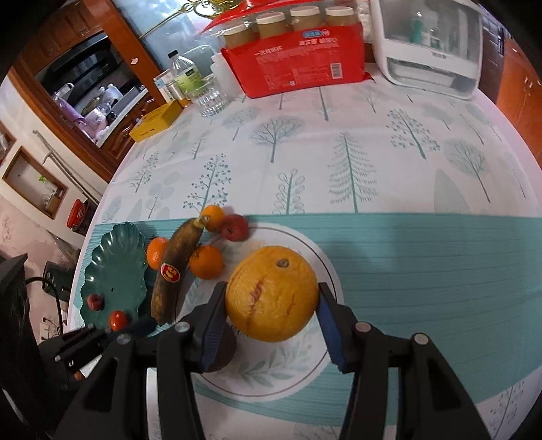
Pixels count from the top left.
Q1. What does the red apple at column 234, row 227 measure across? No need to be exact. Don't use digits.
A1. three centimetres

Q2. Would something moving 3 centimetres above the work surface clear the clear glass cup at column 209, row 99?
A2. no

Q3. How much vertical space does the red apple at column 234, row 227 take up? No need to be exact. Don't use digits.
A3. three centimetres

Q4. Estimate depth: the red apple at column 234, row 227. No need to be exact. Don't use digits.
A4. twenty-three centimetres

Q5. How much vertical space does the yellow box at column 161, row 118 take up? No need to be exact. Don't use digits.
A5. five centimetres

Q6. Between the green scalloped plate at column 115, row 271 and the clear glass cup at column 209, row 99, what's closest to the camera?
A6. the green scalloped plate

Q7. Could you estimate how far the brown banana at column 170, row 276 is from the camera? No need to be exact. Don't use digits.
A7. twenty-two centimetres

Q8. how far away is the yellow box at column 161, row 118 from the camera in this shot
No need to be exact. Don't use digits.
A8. forty-seven centimetres

